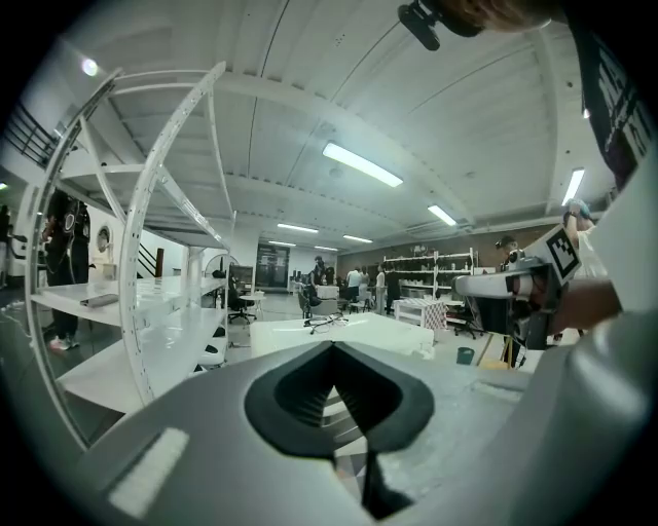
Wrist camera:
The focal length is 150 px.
(1) Report the depth value at pixel [247, 189].
Solution: I'd say 2.68 m.
(2) Report the depth value at pixel [256, 263].
Solution: I'd say 4.96 m.
(3) Report the depth value at pixel [269, 173].
Solution: I'd say 2.46 m.
(4) Report the depth value at pixel [352, 148].
Solution: I'd say 1.82 m.
